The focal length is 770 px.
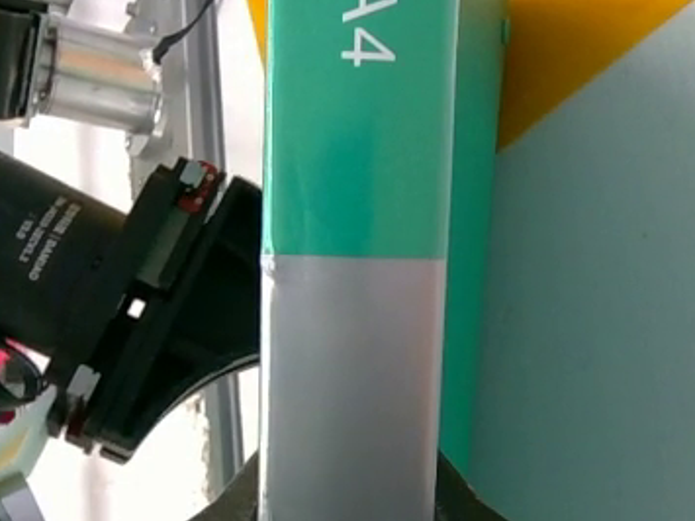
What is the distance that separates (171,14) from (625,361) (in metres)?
0.43

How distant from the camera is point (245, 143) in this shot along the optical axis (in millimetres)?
448

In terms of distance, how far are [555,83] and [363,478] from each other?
19.3cm

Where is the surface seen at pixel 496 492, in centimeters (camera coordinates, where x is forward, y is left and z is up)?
(25.0, -5.0, -7.7)

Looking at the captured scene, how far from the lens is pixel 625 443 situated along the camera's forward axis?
210mm

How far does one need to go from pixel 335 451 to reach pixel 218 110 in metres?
0.43

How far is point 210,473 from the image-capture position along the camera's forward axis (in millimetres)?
441

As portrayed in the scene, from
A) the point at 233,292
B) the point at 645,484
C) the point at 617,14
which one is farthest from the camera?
the point at 233,292

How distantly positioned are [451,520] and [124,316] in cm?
16.4

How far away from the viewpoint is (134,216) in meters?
0.25

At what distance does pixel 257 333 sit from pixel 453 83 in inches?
7.05

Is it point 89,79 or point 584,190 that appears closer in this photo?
point 584,190

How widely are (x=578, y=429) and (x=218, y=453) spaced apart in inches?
10.43

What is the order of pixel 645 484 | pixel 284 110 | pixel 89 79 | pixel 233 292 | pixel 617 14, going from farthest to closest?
pixel 89 79 > pixel 233 292 > pixel 617 14 > pixel 645 484 > pixel 284 110

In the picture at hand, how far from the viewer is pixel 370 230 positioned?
86 millimetres

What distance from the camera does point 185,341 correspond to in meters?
0.24

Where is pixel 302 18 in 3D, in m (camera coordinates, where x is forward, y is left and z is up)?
(0.085, 0.005, 0.026)

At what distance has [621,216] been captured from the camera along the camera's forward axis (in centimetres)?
22.1

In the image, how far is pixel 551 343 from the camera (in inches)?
9.37

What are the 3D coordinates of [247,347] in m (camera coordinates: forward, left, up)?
(0.253, 0.033, -0.029)

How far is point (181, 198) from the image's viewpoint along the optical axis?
0.25m

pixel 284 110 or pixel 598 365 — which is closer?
pixel 284 110

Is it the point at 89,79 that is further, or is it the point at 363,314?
the point at 89,79
